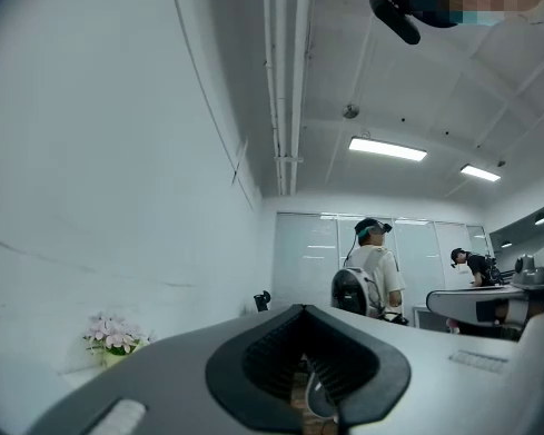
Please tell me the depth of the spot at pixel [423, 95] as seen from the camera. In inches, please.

Approximately 61.2 in.

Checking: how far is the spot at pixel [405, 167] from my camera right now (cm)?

Approximately 276.5 cm.

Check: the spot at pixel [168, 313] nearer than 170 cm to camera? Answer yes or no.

Yes.

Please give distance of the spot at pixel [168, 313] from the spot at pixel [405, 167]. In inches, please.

Approximately 162.9 in.

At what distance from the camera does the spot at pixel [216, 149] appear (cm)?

Approximately 120.1 cm.

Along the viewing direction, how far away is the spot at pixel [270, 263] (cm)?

Approximately 247.8 cm.

